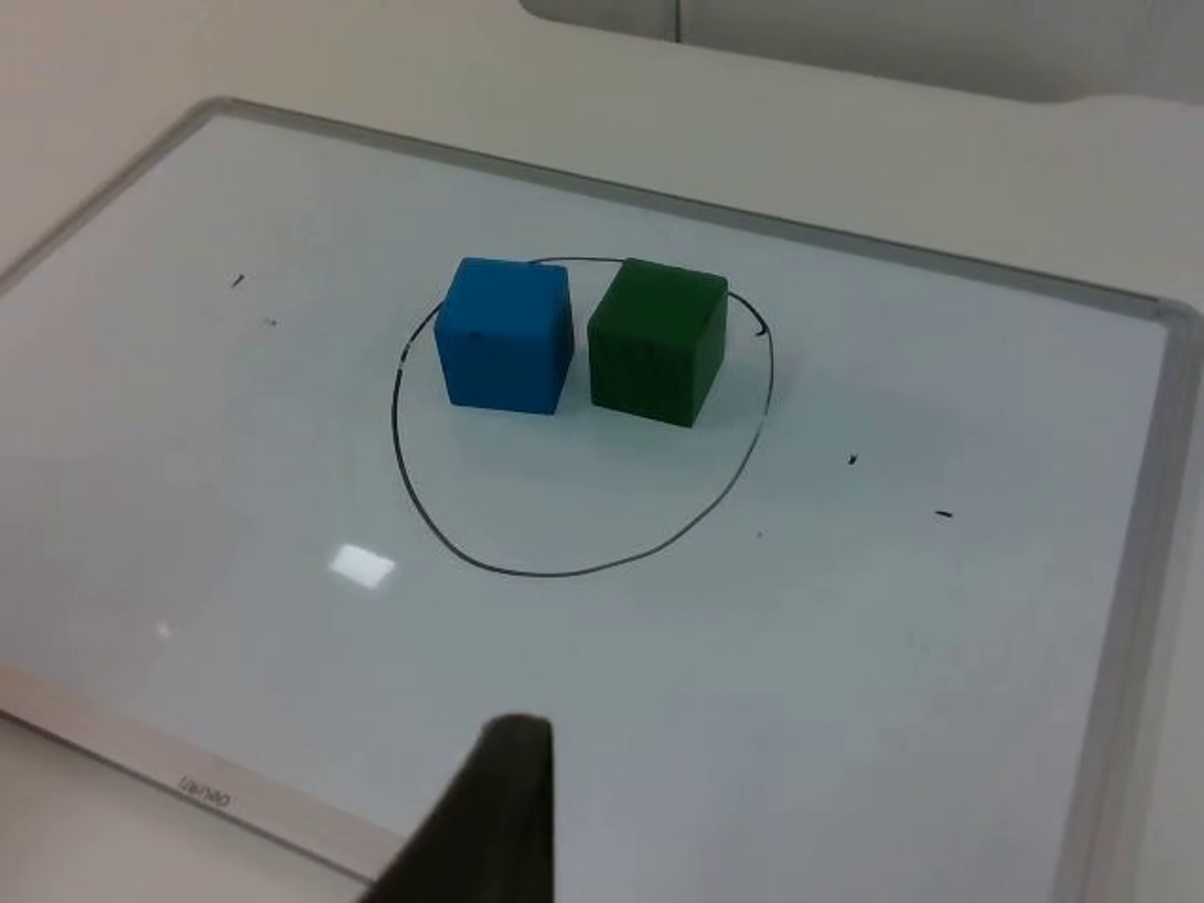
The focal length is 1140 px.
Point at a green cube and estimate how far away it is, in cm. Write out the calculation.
Location: (659, 328)
Endpoints: (641, 415), (670, 268)
Apparent size = √((670 − 641)² + (415 − 268)²) = 150 px
Real size ≈ 6.7 cm
Depth = focal length × real size ÷ apparent size = 1140 × 6.7 ÷ 150 = 50.9 cm
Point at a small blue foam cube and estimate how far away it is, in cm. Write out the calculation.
Location: (503, 324)
Endpoints: (497, 409), (511, 263)
Apparent size = √((511 − 497)² + (409 − 263)²) = 147 px
Real size ≈ 6.6 cm
Depth = focal length × real size ÷ apparent size = 1140 × 6.6 ÷ 147 = 51.2 cm
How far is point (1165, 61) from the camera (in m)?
0.68
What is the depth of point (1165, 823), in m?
0.39
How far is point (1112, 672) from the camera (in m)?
0.43
